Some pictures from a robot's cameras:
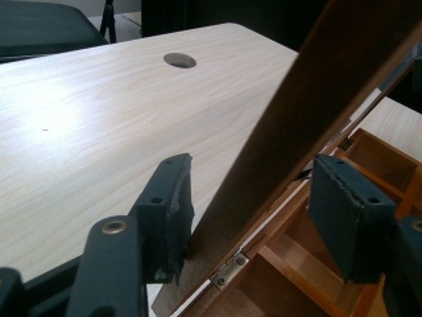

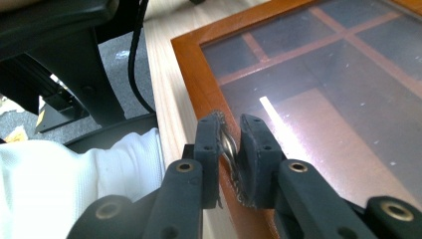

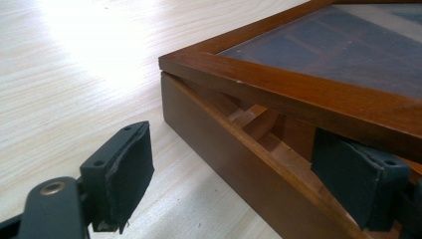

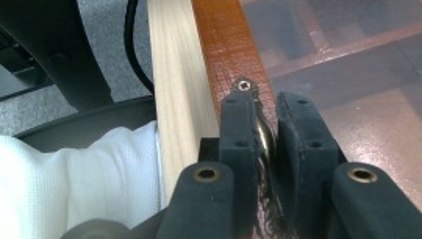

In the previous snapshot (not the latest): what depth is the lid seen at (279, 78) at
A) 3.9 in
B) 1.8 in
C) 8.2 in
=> A) 3.9 in
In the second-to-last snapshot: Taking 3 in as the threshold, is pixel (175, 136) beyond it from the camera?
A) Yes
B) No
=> A) Yes
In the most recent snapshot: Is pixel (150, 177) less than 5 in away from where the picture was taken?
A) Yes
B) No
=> B) No
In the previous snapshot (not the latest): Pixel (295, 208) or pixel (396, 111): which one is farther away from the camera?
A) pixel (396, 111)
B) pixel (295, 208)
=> B) pixel (295, 208)
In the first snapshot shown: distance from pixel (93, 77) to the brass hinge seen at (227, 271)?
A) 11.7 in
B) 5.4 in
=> A) 11.7 in
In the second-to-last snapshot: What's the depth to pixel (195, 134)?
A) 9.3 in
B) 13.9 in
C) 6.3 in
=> C) 6.3 in
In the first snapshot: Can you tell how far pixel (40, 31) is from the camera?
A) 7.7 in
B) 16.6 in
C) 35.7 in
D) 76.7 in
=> C) 35.7 in
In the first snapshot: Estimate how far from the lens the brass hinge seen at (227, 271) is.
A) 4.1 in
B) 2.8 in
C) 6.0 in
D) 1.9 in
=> C) 6.0 in
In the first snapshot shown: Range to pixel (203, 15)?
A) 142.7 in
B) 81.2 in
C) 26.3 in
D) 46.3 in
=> D) 46.3 in
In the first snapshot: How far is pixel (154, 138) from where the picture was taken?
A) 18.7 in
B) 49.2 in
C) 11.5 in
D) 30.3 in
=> C) 11.5 in
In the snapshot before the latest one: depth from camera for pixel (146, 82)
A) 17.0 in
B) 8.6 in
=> B) 8.6 in
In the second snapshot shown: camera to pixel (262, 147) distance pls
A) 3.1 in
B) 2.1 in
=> A) 3.1 in
